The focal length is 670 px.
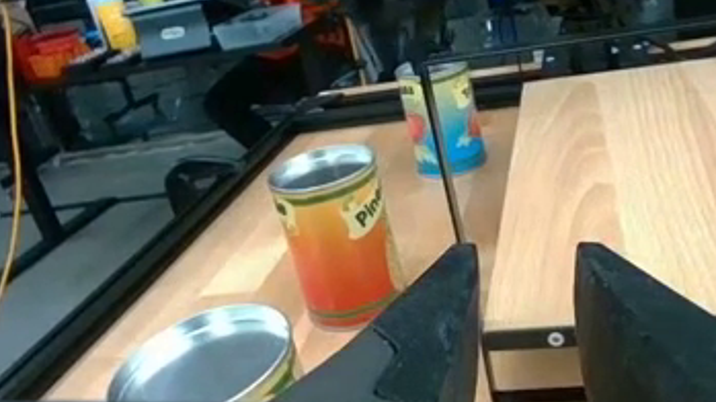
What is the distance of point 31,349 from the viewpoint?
0.474 metres

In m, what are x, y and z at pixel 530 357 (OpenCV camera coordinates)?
(0.083, 0.075, 0.315)

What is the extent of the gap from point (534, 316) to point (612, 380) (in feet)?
0.795

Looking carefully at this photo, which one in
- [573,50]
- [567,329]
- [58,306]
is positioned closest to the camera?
[567,329]

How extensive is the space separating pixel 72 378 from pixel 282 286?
0.464 ft

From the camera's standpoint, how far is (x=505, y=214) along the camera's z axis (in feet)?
1.365

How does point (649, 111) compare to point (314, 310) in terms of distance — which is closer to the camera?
point (314, 310)

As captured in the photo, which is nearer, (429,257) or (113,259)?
(429,257)

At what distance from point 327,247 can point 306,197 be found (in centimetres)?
3.4

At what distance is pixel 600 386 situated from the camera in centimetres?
8.7

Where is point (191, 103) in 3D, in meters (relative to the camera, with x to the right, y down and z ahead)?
(-0.878, -0.533, 3.734)

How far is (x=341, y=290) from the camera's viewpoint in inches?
16.45

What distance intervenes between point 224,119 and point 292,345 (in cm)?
276.8

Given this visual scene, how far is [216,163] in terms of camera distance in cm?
71.3

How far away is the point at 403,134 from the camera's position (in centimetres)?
74.1

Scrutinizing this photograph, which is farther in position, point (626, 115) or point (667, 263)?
point (626, 115)

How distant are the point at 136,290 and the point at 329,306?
0.643 ft

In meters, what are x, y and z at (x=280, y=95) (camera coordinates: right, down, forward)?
(-0.319, -0.451, 2.875)

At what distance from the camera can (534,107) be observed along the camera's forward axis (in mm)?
577

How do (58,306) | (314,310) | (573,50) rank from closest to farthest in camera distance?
(314,310), (573,50), (58,306)

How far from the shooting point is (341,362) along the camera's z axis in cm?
6.9

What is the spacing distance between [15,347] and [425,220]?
2288mm

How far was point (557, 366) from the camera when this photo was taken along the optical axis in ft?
1.027
